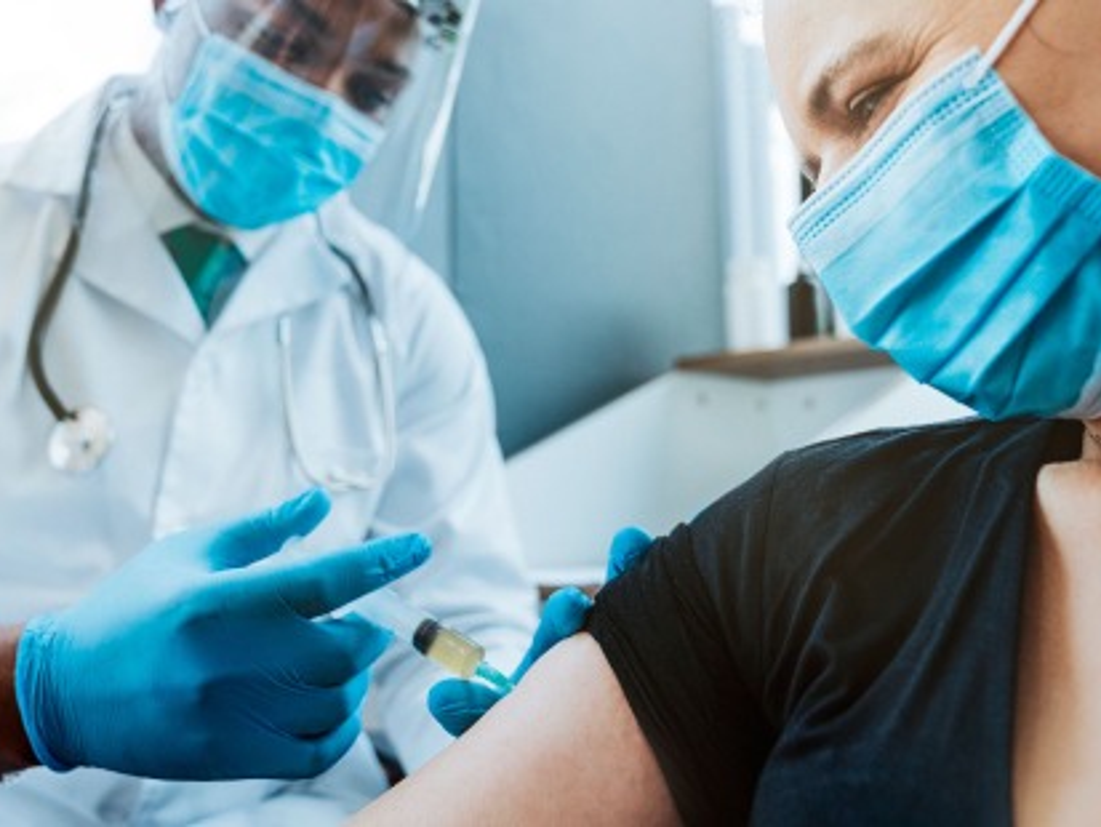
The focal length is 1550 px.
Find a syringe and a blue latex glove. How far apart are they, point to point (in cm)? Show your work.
Syringe: pixel (427, 636), depth ≈ 84.7 cm
Blue latex glove: pixel (209, 657), depth ≈ 80.8 cm
Offset in the image plane ≈ 11.5 cm
Depth offset = 84.7 - 80.8 = 3.9 cm
Total distance = sqrt(offset in the image plane^2 + depth offset^2) = sqrt(11.5^2 + 3.9^2) = 12.1 cm
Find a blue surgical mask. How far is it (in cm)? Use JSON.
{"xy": [259, 140], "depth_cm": 105.0}
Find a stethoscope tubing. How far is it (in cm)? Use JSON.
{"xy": [97, 422], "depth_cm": 101.0}
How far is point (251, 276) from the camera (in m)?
1.117
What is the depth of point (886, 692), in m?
0.690
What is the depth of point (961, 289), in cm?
69.3
